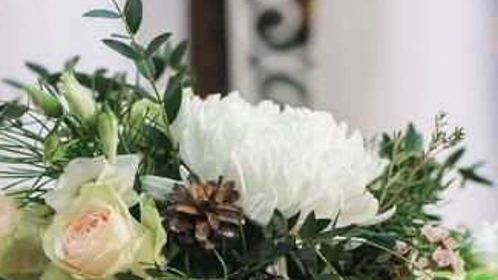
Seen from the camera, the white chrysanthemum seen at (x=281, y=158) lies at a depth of 73.5cm.
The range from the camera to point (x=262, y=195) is 73.3cm.
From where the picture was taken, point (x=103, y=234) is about 70.0cm away.
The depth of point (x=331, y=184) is 74.0cm.
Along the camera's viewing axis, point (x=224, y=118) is 75.4cm out.
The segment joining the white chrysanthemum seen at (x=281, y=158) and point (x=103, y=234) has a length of 11.1cm.
